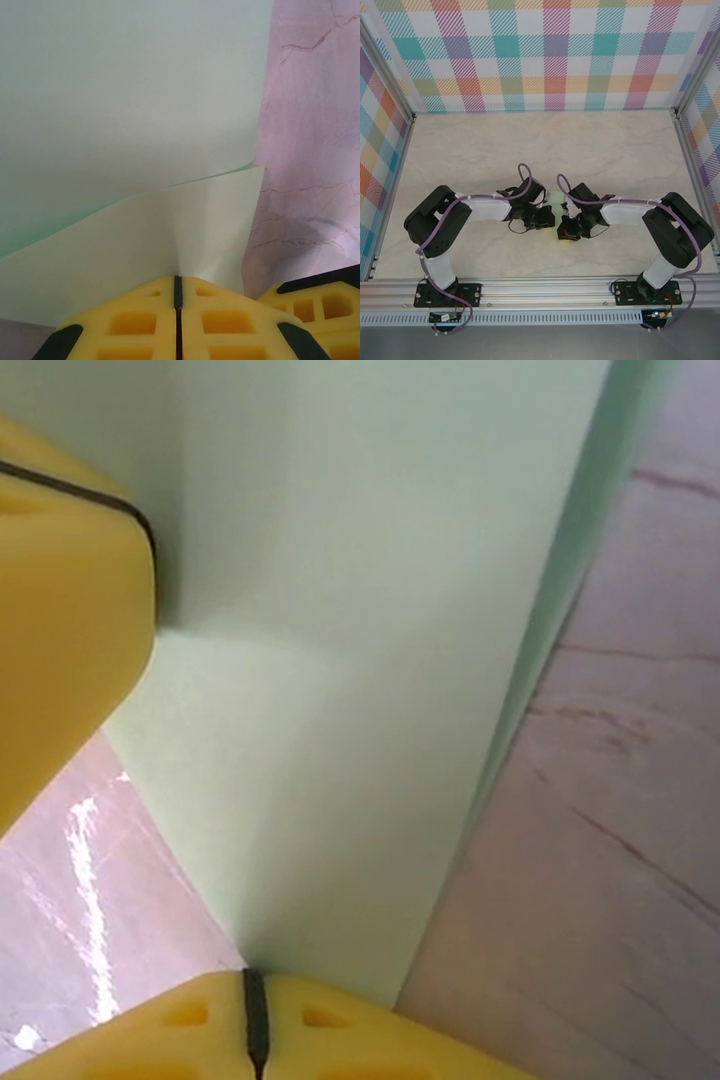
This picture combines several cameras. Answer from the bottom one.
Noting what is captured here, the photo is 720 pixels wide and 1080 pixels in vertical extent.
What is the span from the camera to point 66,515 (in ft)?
0.189

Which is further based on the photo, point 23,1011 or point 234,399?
point 23,1011

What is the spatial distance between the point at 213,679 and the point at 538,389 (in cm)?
3.9

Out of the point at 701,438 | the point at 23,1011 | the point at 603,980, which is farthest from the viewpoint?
the point at 23,1011

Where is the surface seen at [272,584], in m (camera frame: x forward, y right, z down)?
(0.067, -0.007, -0.011)

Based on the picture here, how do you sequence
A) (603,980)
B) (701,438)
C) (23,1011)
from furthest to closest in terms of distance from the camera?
(23,1011) > (603,980) > (701,438)

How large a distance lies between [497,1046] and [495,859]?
0.021 metres

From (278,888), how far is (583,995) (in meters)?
0.031

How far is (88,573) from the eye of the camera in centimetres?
5.9

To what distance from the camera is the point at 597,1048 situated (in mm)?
71

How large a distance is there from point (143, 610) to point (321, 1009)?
43mm

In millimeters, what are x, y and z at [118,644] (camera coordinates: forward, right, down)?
(67, -21, -6)

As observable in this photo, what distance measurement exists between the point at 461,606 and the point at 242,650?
0.022 meters

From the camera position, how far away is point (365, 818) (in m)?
0.073

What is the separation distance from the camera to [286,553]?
0.065 metres

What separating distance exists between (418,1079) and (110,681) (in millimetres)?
44

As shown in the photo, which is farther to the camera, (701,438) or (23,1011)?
(23,1011)

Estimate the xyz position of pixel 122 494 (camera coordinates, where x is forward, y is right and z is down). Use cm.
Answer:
(7.0, -2.2, -2.1)

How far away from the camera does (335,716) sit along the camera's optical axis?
2.74 inches

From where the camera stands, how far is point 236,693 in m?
0.074

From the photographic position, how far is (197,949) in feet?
0.318

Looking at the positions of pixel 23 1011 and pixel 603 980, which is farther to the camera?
pixel 23 1011

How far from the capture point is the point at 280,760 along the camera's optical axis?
0.247ft
